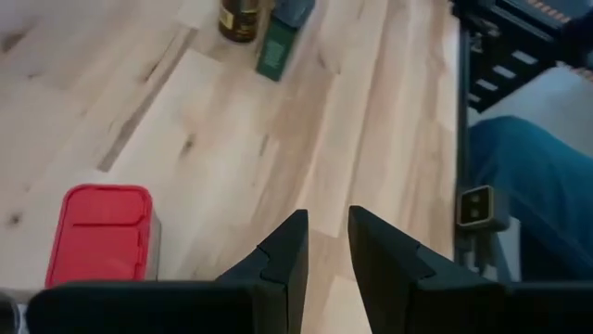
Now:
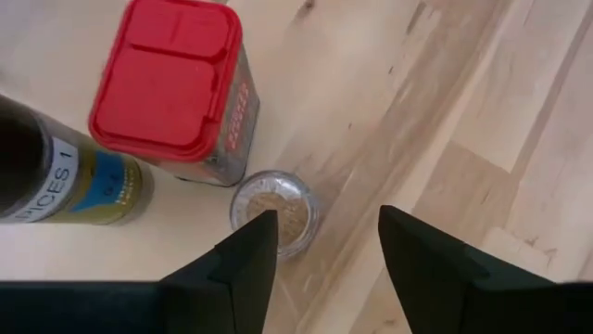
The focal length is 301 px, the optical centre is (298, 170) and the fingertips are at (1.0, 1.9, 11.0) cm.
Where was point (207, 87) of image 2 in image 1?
[134, 244]
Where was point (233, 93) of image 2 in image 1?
[150, 241]
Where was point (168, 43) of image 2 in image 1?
[100, 219]
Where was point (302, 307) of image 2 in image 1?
out of view
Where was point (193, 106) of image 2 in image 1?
[125, 259]
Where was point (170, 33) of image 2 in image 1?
[100, 212]
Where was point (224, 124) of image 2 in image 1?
[147, 263]
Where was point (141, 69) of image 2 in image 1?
[82, 241]
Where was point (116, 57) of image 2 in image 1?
[60, 236]
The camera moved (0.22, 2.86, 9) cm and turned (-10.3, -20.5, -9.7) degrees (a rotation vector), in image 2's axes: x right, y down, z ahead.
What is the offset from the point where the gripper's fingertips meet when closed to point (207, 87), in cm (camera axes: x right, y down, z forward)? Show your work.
Match in image 1: (134, 244)
Lens distortion: small
With the camera's turn undone = (134, 244) rotated by (10.3, 20.5, 9.7) degrees = (253, 167)
Parallax in y = 167 - 87 = 80 px
Pixels from centre = 167 - 170 = -3 px
Depth = (focal length * move down - pixels from centre * move ahead) / parallax = (301 * 2.86 - (-3) * 9) / 80 = (860.86 - (-27)) / 80 = 887.86 / 80 = 11.1 cm
Right of the camera = (x - centre x) * depth / focal length = (207 - 298) * 11.1 / 301 = -3.4 cm
Down from the camera = (y - centre y) * depth / focal length = (87 - 170) * 11.1 / 301 = -3.1 cm
From the fingertips = (right, down, depth) - fingertips = (-3.4, -3.1, 11.1) - (1.0, 1.9, 11.0) = (-4.4, -5.0, 0.1) cm
Between the fingers? no
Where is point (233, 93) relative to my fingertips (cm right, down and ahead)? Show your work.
Match in image 1: (150, 241)
Lens distortion: small
With the camera's turn undone = (150, 241) rotated by (10.3, 20.5, 9.7) degrees = (265, 167)
Parallax in y = 167 - 93 = 74 px
Pixels from centre = 167 - 170 = -3 px
Depth = (focal length * move down - pixels from centre * move ahead) / parallax = (301 * 2.86 - (-3) * 9) / 74 = (860.86 - (-27)) / 74 = 887.86 / 74 = 12.0 cm
Right of the camera = (x - centre x) * depth / focal length = (233 - 298) * 12.0 / 301 = -2.6 cm
Down from the camera = (y - centre y) * depth / focal length = (93 - 170) * 12.0 / 301 = -3.1 cm
From the fingertips = (right, down, depth) - fingertips = (-2.6, -3.1, 12.0) - (1.0, 1.9, 11.0) = (-3.6, -5.0, 1.0) cm
Between the fingers? no
